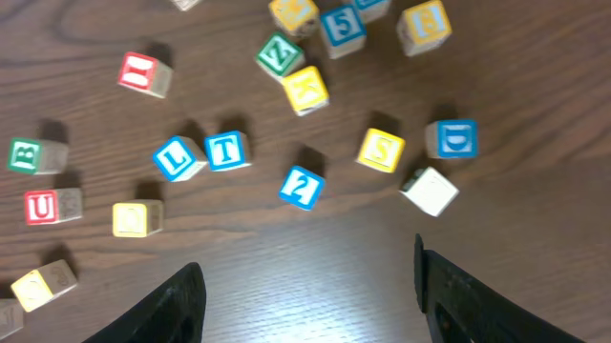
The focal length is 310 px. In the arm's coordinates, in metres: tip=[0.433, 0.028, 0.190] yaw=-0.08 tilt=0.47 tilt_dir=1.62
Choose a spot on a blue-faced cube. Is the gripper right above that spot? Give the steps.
Blue-faced cube: at (179, 158)
Going straight down, the gripper lands at: (318, 215)
Gap right in the picture ≈ -0.120 m
Gap up in the picture ≈ 0.052 m
Picture right, in the arm's axes = (cos(yaw), sin(yaw)) = (cos(-0.08), sin(-0.08)) = (0.997, -0.080)
Picture up, in the arm's axes = (-sin(yaw), cos(yaw)) = (0.080, 0.997)
Move = gap right × picture right + gap up × picture up = -0.120 × (0.997, -0.080) + 0.052 × (0.080, 0.997) = (-0.115, 0.061) m
New position = tip + move = (0.433, 0.028) + (-0.115, 0.061) = (0.318, 0.089) m
Length of the move = √((-0.115)² + 0.061²) = 0.130 m
Lined up (within 0.02 m)? 0.130 ≥ 0.02, so no
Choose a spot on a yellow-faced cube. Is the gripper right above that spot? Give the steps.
Yellow-faced cube: at (383, 144)
Going straight down, the gripper lands at: (318, 215)
Gap right in the picture ≈ 0.055 m
Gap up in the picture ≈ 0.064 m
Picture right, in the arm's axes = (cos(yaw), sin(yaw)) = (cos(-0.08), sin(-0.08)) = (0.997, -0.080)
Picture up, in the arm's axes = (-sin(yaw), cos(yaw)) = (0.080, 0.997)
Move = gap right × picture right + gap up × picture up = 0.055 × (0.997, -0.080) + 0.064 × (0.080, 0.997) = (0.060, 0.059) m
New position = tip + move = (0.433, 0.028) + (0.060, 0.059) = (0.493, 0.087) m
Length of the move = √(0.060² + 0.059²) = 0.084 m
Lined up (within 0.02 m)? 0.084 ≥ 0.02, so no
